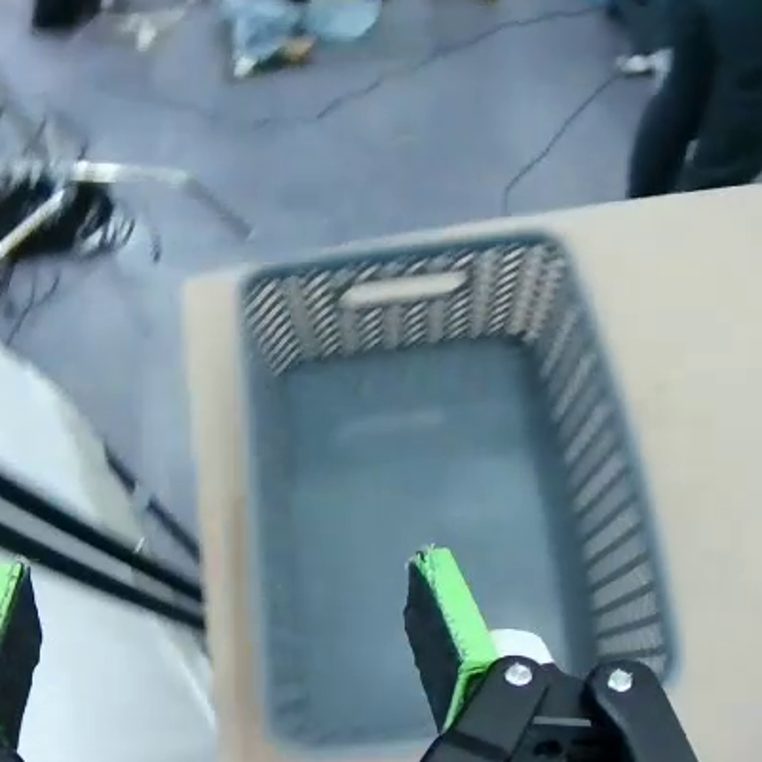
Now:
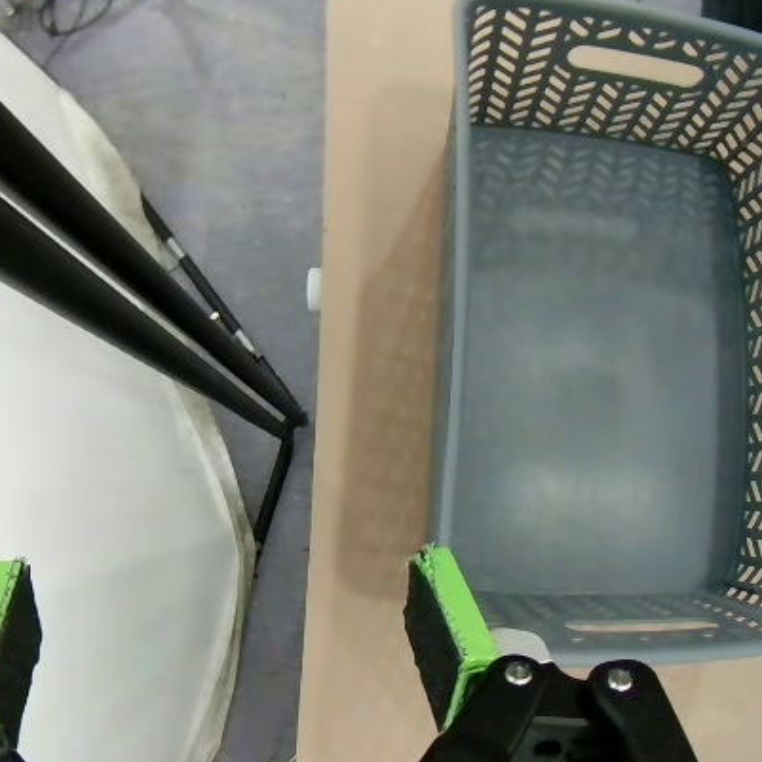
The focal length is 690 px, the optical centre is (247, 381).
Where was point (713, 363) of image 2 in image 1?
[537, 505]
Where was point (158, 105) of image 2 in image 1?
[111, 369]
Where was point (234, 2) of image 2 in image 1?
[166, 266]
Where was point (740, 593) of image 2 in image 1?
hidden
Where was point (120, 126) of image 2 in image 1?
[80, 393]
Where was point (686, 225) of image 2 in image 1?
[494, 397]
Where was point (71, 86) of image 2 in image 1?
[35, 359]
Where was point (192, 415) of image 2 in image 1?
[176, 647]
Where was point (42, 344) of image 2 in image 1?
hidden
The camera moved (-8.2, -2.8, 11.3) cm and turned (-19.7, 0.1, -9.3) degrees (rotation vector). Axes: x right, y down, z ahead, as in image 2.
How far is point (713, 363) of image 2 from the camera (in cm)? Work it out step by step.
In image 1: (537, 505)
Lens distortion: too large to triangulate
Estimated depth ≈ 35.6 cm
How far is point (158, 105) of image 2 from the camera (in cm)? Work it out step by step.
In image 1: (111, 369)
Lens distortion: too large to triangulate
Estimated depth ≈ 141.9 cm
